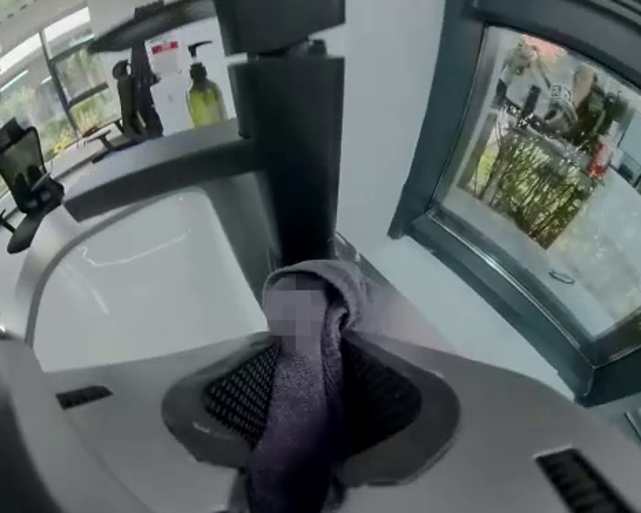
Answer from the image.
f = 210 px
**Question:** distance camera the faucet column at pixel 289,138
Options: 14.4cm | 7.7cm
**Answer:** 7.7cm

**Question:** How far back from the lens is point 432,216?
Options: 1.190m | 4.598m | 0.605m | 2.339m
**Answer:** 0.605m

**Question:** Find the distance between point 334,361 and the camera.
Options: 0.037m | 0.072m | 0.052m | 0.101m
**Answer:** 0.101m

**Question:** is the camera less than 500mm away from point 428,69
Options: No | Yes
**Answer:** Yes

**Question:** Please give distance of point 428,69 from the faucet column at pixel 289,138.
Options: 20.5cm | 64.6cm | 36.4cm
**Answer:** 36.4cm

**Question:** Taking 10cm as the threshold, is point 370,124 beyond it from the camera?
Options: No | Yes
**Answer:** Yes

